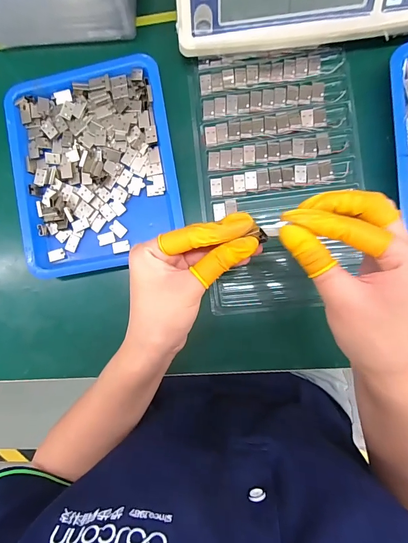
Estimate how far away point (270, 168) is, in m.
0.34
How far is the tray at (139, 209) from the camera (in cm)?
35.6
